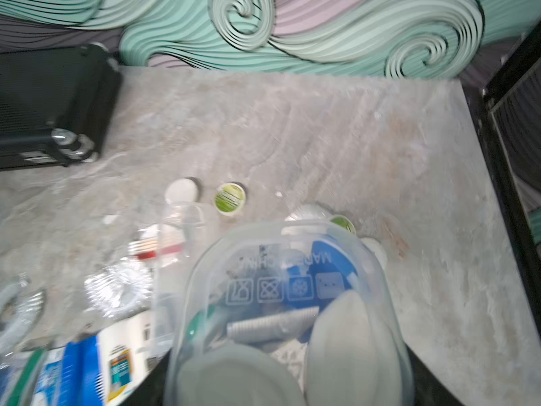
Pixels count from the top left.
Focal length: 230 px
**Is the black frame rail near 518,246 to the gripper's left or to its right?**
Right, that's it.

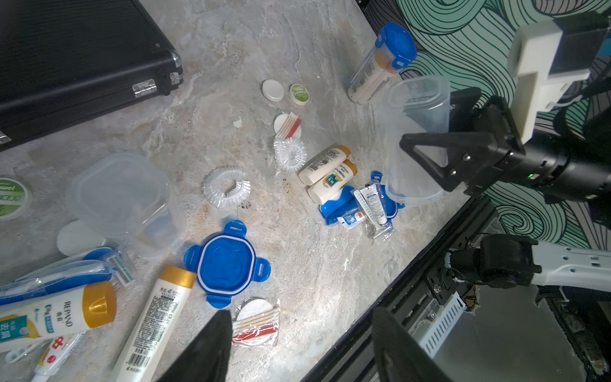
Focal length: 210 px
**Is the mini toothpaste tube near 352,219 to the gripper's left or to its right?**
Right, that's it.

